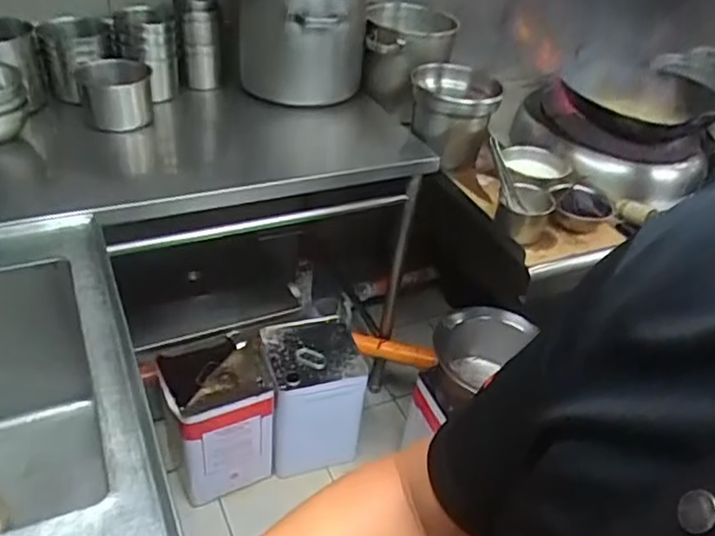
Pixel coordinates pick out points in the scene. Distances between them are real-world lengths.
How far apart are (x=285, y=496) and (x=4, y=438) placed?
0.757 m

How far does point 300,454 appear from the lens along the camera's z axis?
1668mm

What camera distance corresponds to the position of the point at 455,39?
1.779m

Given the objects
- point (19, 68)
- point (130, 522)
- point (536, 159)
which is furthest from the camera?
point (536, 159)

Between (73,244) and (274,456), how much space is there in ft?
2.620

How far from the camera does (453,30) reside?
1740 millimetres

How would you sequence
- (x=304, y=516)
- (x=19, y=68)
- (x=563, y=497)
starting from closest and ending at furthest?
(x=563, y=497), (x=304, y=516), (x=19, y=68)

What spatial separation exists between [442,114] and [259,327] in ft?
2.354

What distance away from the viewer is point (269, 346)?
161.5 centimetres

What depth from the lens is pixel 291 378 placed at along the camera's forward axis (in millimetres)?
1541

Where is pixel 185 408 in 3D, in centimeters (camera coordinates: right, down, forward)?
(-39.9, 32.5, 145.7)

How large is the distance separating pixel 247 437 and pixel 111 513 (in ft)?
2.680

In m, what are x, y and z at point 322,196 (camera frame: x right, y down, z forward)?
(-0.079, -0.162, 1.419)

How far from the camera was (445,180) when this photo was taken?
1.549 metres

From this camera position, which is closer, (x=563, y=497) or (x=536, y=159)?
(x=563, y=497)

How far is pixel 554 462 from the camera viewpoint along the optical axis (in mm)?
277

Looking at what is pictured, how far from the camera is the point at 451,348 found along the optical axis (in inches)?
62.16

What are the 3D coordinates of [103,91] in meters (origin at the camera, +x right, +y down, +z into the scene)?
(-0.601, -0.418, 1.489)

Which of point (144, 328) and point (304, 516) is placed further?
point (144, 328)

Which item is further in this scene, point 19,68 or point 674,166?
point 674,166

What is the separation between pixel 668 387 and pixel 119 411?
2.475ft

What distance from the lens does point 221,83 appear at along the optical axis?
1516 millimetres

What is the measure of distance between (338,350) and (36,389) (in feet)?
2.281
